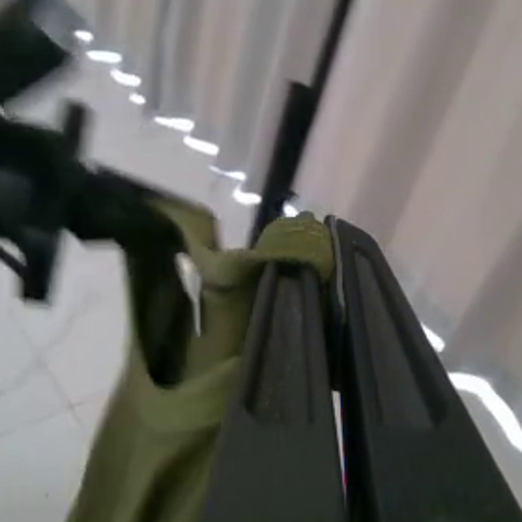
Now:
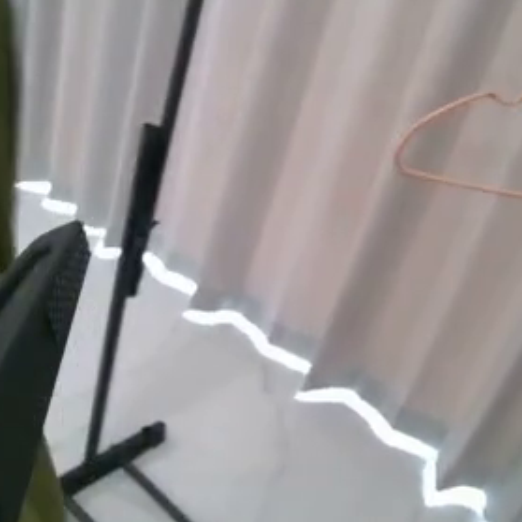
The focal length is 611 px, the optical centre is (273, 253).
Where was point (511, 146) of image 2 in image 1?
out of view
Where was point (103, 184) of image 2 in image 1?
[244, 125]
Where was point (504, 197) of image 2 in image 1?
out of view
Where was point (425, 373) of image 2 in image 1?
out of view
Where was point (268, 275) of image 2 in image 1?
[410, 244]
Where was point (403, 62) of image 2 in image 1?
out of view
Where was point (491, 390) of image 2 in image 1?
out of view
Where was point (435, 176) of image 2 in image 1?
out of view
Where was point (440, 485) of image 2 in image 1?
out of view
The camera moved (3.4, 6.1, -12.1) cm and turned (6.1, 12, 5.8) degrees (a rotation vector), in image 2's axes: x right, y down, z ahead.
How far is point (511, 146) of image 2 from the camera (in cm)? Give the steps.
Match in image 1: out of view, so can't triangulate
Estimated depth ~ 119.1 cm
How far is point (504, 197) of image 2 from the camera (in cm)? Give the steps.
Match in image 1: out of view, so can't triangulate
Estimated depth ~ 122.0 cm
